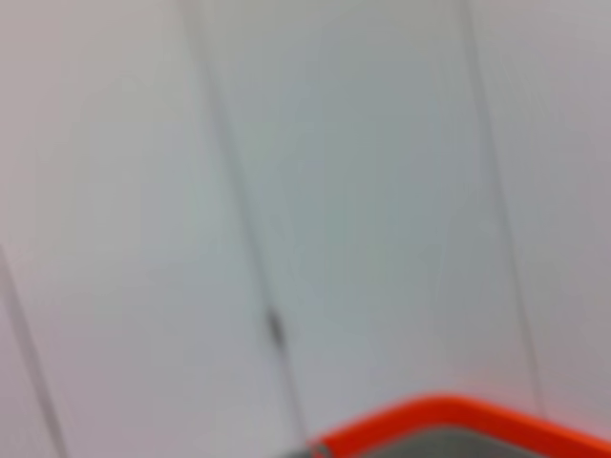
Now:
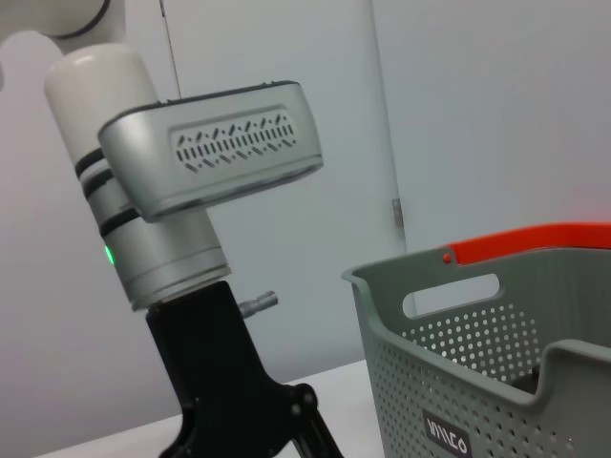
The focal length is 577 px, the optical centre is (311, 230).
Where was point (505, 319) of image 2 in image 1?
out of view
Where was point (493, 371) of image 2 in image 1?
out of view
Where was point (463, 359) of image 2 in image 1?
out of view
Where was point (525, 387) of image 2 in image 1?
out of view
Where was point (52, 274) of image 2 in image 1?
out of view
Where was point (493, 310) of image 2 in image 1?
out of view
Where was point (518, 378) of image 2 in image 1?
out of view
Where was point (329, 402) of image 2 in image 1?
out of view
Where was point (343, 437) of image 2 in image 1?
out of view
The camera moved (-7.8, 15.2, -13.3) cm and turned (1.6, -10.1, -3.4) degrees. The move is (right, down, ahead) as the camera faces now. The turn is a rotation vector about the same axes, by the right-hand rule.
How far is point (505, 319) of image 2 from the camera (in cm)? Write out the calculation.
Same point in image 1: out of view, so can't triangulate
Estimated depth ≈ 59.4 cm
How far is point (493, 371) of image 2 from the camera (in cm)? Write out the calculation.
Same point in image 1: out of view, so can't triangulate
Estimated depth ≈ 59.0 cm
